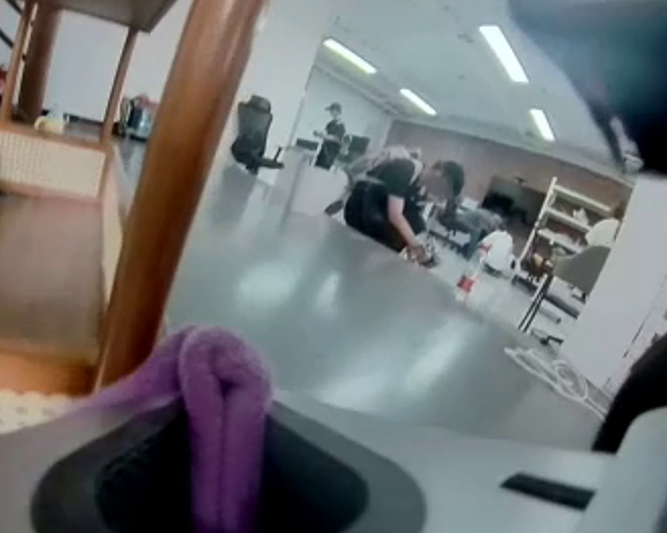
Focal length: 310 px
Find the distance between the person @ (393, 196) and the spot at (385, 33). approx 335 cm
